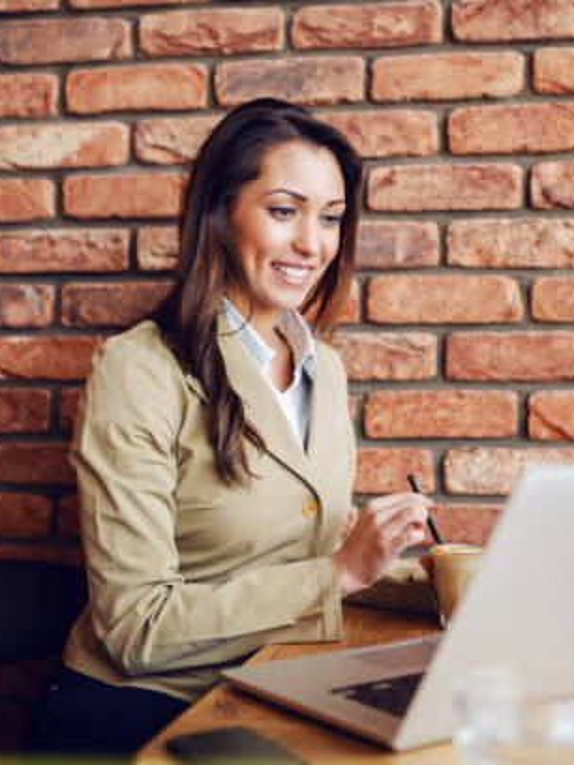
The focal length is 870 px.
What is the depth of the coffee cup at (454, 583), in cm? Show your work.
Edge pixels: (482, 547), (442, 622)
Physical span ≈ 10.2 cm
Span in the image = √((482 - 442)² + (622 - 547)²) = 85 px
Distance from the camera = focal length · physical span / span in the image = 870 · 10.2 / 85 = 104.4 cm
